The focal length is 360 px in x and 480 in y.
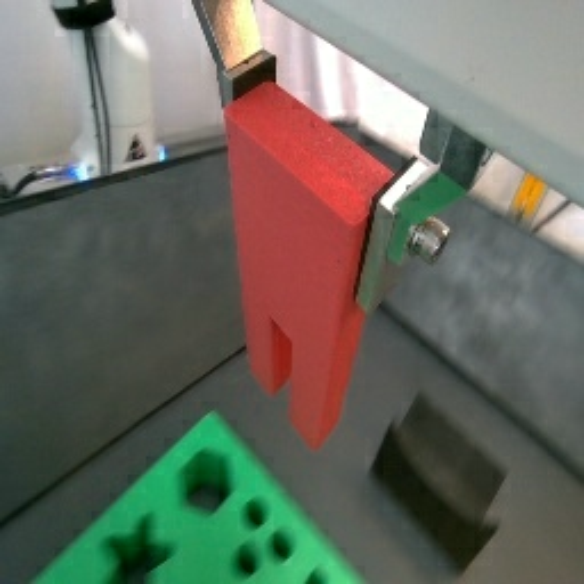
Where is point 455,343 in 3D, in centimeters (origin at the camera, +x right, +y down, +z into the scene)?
(27.1, 5.8, 56.7)

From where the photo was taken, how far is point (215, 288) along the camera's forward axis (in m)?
0.490

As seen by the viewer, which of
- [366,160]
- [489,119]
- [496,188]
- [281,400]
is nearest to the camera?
[489,119]

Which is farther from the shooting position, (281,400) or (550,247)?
(550,247)

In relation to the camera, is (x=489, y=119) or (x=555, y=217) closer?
(x=489, y=119)

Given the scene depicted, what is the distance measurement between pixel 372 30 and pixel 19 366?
40.3cm

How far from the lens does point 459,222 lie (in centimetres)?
60.7

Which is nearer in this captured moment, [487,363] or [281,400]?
[281,400]

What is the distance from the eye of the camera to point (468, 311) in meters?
0.570

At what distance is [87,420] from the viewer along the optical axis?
38.1 centimetres

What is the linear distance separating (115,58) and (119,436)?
399mm

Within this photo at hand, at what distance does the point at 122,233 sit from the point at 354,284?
14.44 inches

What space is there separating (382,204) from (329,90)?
0.852 m

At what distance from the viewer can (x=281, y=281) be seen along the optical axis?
15.2 centimetres

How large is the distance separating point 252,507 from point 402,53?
333mm

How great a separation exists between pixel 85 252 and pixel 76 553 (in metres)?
0.226

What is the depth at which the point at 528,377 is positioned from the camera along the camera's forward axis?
0.520m

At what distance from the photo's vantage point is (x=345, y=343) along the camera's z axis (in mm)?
155

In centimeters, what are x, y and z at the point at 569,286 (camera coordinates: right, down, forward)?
(42.2, -0.9, 52.6)

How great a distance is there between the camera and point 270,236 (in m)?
0.142

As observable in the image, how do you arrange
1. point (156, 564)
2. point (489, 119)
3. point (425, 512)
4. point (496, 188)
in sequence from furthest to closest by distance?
point (496, 188) → point (425, 512) → point (156, 564) → point (489, 119)

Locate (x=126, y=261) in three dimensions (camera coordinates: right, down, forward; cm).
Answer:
(-18.6, -2.9, 41.8)

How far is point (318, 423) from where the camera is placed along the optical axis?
0.194 metres
